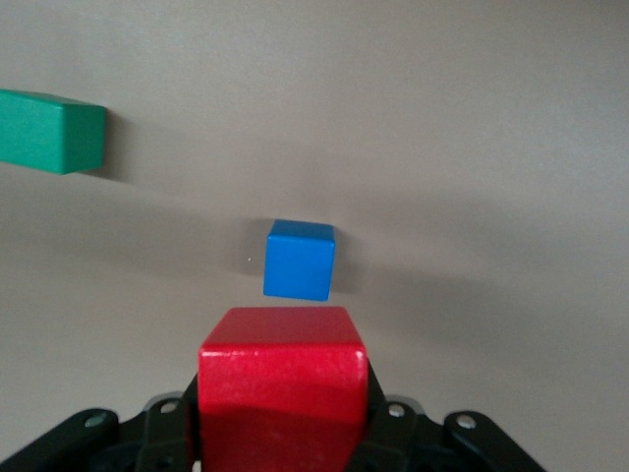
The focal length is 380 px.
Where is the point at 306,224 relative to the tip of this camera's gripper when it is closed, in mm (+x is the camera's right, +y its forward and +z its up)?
(2, 151, 70)

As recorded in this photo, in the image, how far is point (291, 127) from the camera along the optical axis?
0.983 ft

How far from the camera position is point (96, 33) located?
0.932ft

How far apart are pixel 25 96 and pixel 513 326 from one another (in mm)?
423

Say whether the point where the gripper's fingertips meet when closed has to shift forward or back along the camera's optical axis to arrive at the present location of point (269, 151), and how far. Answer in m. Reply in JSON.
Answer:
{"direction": "forward", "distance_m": 0.142}

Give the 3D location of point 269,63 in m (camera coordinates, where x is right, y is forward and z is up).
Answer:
(-0.036, 0.287, 0.132)

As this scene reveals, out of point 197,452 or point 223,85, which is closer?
point 197,452

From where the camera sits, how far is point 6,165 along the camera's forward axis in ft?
1.035

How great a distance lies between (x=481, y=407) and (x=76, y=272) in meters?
0.403

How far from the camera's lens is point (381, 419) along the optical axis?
0.110 metres

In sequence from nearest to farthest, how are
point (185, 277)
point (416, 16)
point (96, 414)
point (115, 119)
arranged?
point (96, 414)
point (416, 16)
point (115, 119)
point (185, 277)

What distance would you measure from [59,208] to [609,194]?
46.2 cm

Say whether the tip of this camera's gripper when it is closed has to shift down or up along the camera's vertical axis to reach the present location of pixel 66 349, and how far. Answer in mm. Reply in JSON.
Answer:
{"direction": "down", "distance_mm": 49}

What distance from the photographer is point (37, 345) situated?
365mm

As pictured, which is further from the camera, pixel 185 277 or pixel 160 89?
pixel 185 277

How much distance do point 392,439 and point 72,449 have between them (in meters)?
0.083

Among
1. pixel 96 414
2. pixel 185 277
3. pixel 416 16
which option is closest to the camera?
pixel 96 414

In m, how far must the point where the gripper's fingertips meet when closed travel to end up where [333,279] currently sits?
0.175

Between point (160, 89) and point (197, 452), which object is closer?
point (197, 452)

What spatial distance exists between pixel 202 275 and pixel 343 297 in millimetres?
127

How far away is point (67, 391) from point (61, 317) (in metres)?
0.085

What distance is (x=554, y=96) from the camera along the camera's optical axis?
0.945 ft

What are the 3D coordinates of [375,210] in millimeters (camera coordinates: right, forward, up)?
(49, 317, 22)

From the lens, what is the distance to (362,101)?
29.3cm

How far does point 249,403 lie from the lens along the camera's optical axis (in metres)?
0.117

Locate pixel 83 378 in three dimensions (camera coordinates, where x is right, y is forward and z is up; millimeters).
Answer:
(-232, 374, -140)

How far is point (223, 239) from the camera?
32.8 centimetres
